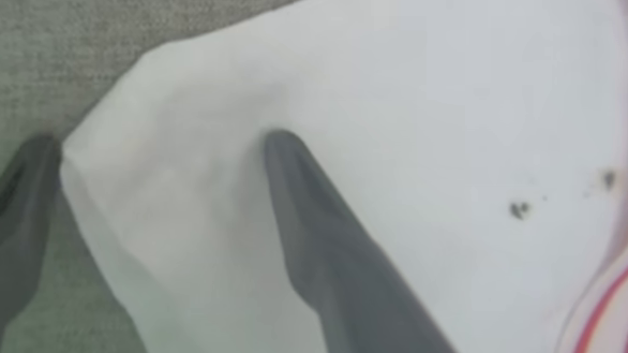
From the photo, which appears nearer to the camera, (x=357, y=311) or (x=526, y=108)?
(x=357, y=311)

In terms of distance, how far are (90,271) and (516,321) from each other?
10.2 centimetres

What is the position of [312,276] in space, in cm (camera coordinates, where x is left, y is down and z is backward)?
(0.1, 1.5, -8.4)

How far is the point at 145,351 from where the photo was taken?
0.348ft

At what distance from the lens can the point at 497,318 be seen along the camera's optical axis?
5.56 inches

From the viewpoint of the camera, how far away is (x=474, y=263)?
13.6 centimetres

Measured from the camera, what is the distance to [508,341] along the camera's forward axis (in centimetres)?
14.3

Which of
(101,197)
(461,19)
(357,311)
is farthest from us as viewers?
(461,19)

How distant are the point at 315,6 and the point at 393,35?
1.9cm

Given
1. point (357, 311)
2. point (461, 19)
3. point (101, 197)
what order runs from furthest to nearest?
point (461, 19) > point (101, 197) > point (357, 311)

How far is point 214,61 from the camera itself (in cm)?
10.1

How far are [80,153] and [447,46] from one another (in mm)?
81

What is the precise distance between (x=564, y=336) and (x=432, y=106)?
0.070 m

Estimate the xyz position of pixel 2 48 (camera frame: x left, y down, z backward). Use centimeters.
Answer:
(5.7, -2.3, -8.6)

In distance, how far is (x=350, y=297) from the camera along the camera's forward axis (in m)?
0.076

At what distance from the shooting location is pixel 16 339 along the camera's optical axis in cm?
9.6

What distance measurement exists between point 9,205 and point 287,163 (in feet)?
0.157

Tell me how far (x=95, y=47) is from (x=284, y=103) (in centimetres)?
3.9

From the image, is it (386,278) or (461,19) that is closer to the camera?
(386,278)

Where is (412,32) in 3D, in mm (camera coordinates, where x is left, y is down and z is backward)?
(-21, -31, -118)

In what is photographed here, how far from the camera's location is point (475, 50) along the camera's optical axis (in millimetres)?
124

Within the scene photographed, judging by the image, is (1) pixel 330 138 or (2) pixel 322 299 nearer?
(2) pixel 322 299

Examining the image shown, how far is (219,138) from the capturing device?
0.104 meters
